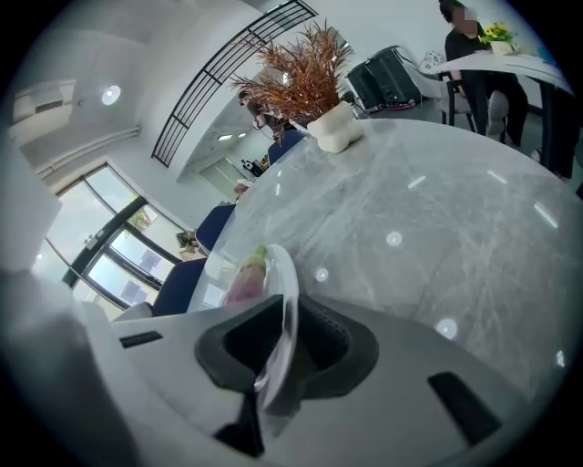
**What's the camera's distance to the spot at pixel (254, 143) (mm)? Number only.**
6492

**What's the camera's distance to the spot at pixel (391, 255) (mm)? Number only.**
92

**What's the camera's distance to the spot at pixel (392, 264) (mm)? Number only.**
88

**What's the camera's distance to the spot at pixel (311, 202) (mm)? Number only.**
221

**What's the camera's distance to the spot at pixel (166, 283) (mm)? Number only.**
438

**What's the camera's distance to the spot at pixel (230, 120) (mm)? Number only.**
3576

